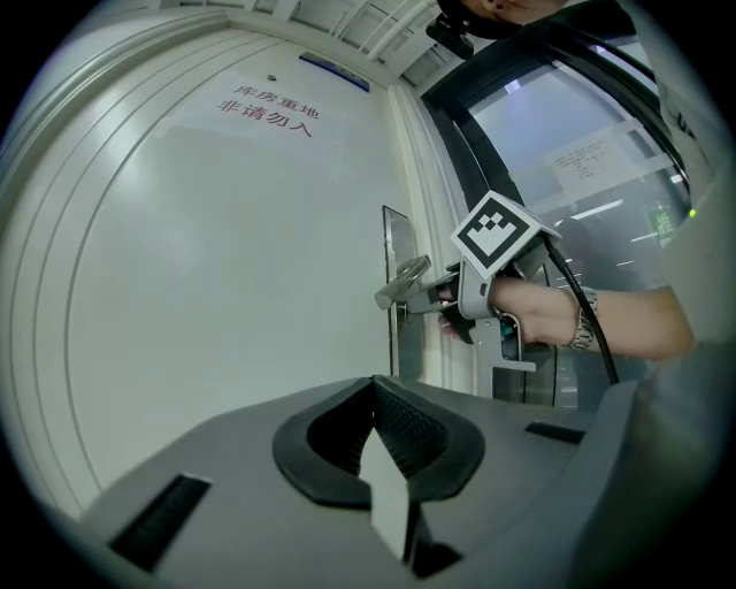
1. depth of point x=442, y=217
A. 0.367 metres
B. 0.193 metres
A
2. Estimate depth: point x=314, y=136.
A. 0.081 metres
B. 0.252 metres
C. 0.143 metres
B
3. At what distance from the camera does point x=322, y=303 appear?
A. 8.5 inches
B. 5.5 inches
A
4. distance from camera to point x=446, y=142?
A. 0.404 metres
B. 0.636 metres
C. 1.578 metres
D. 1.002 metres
B
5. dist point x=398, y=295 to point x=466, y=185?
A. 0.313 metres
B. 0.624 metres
B
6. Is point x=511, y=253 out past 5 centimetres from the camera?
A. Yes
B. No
A
